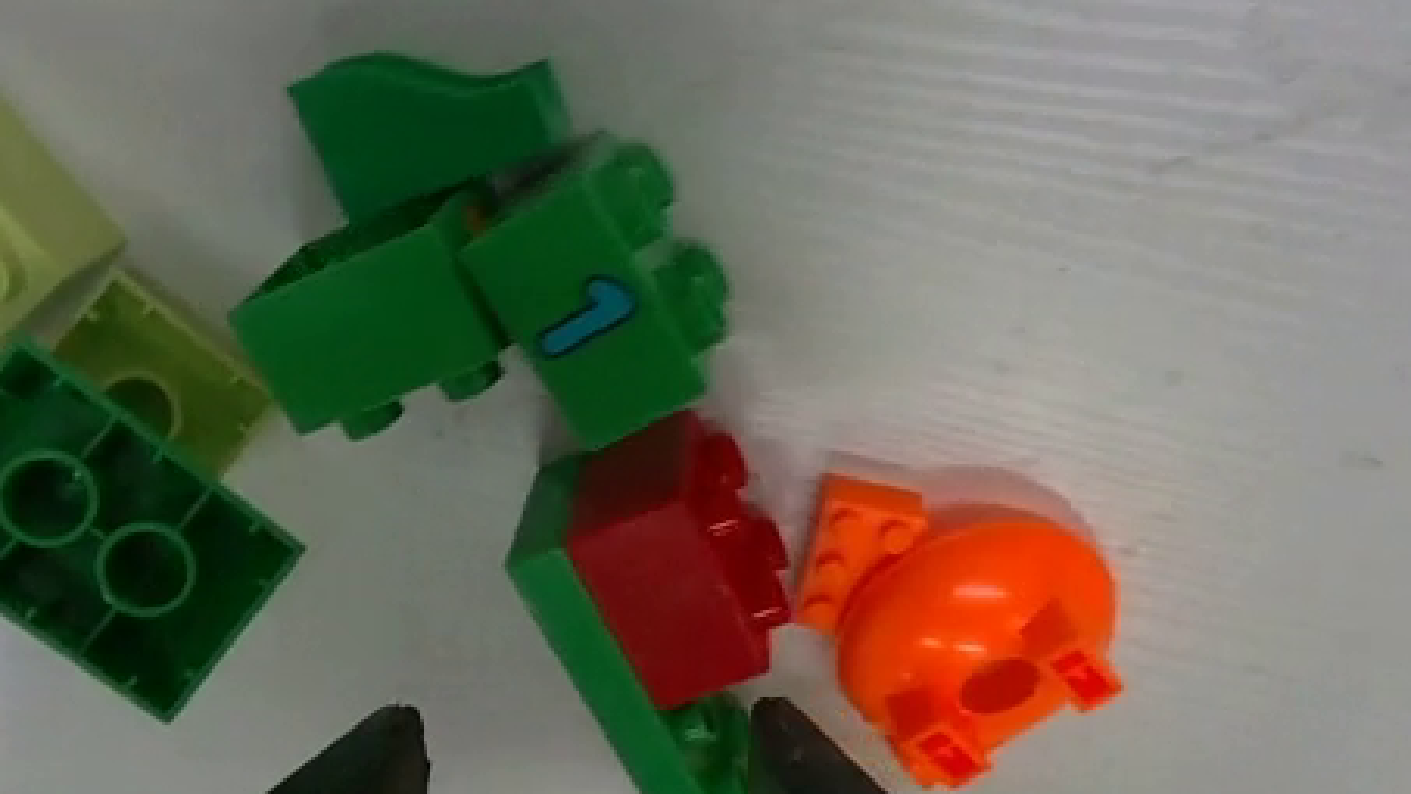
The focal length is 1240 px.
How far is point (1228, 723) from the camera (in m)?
0.22
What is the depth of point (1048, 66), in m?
0.16
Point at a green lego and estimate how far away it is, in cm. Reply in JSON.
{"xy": [45, 496], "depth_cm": 17.0}
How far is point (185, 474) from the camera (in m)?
0.17
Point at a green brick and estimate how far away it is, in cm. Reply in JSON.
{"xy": [612, 303], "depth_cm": 15.5}
